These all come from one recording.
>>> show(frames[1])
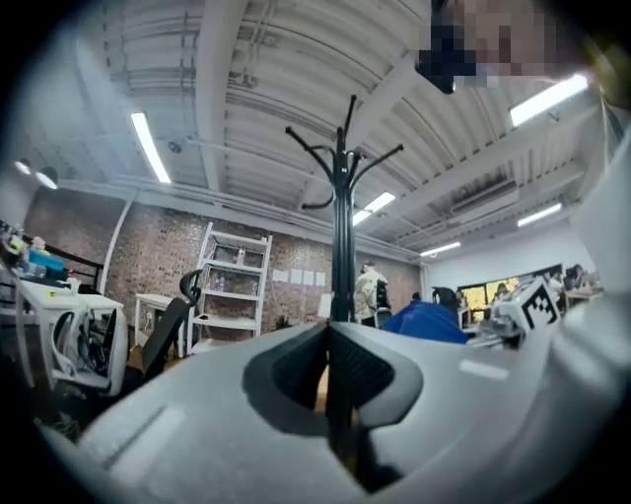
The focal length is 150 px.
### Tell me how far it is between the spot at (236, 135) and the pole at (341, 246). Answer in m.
2.17

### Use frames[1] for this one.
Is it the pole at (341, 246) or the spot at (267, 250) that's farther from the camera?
spot at (267, 250)

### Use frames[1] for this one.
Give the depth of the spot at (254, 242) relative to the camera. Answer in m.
2.06

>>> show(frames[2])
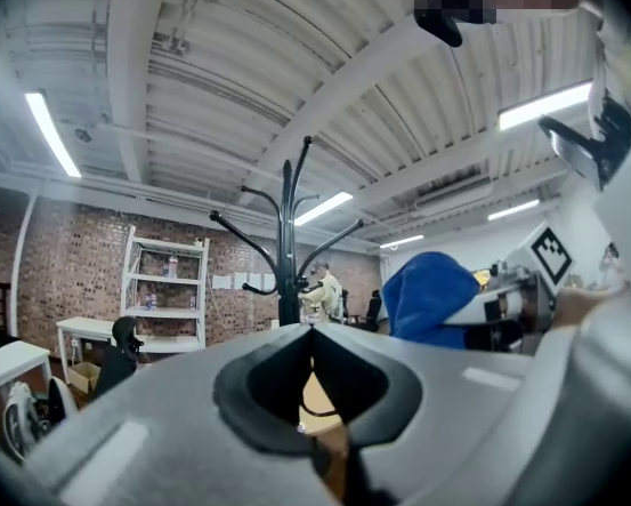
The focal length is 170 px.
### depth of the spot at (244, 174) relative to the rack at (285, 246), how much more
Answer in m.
1.71

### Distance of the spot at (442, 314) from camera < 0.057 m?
No

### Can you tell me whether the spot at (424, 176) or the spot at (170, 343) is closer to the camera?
spot at (170, 343)

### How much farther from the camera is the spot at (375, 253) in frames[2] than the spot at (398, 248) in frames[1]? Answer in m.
1.47

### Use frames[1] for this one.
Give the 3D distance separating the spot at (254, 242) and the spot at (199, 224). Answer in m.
1.25

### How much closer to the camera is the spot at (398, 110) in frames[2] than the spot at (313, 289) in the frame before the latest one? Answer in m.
1.60

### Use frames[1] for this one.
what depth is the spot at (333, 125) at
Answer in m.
1.39

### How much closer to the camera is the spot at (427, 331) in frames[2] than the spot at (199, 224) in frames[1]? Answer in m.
2.08

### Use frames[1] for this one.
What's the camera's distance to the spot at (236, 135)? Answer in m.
1.49

